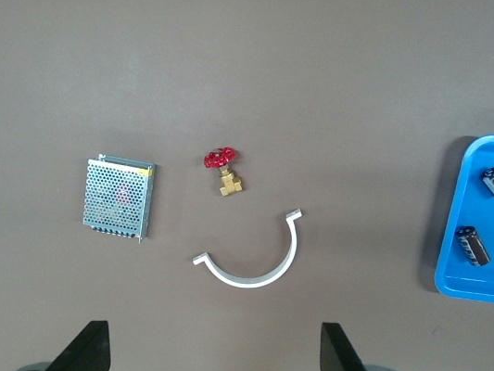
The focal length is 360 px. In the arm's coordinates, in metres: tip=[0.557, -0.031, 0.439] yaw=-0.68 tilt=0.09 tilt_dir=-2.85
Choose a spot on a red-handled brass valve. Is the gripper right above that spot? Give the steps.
Red-handled brass valve: pixel (219, 159)
Going straight down, the gripper lands at: (245, 199)
Gap right in the picture ≈ -0.038 m
Gap up in the picture ≈ 0.068 m
Picture right, in the arm's axes = (cos(yaw), sin(yaw)) = (cos(-0.68), sin(-0.68)) = (0.778, -0.629)
Picture up, in the arm's axes = (-sin(yaw), cos(yaw)) = (0.629, 0.778)
Move = gap right · picture right + gap up · picture up = -0.038 · (0.778, -0.629) + 0.068 · (0.629, 0.778) = (0.013, 0.077) m
Goal = tip + move = (0.557, -0.031) + (0.013, 0.077) = (0.570, 0.046) m
Length of the move = √(0.013² + 0.077²) = 0.078 m
Lined up (within 0.02 m)? 0.078 ≥ 0.02, so no
